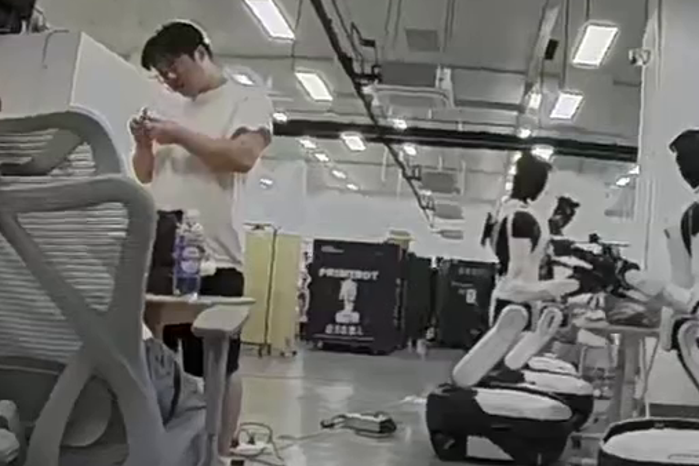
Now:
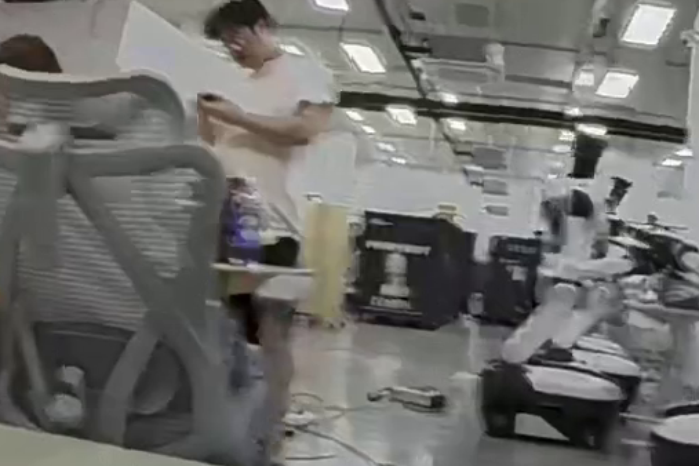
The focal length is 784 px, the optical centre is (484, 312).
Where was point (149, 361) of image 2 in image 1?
[82, 393]
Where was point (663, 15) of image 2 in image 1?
[609, 35]
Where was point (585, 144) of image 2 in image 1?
[529, 165]
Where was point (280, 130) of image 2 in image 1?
[222, 158]
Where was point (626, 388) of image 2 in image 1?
[577, 406]
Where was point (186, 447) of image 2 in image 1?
out of view
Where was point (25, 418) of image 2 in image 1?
out of view
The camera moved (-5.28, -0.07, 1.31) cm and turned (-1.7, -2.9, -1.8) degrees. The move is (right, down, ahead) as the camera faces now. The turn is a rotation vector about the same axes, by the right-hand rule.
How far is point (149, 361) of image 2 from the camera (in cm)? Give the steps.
In image 1: (82, 393)
Lens distortion: too large to triangulate
Estimated depth: about 117.3 cm
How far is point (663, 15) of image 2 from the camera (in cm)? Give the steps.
In image 1: (609, 35)
Lens distortion: too large to triangulate
Estimated depth: about 694.1 cm
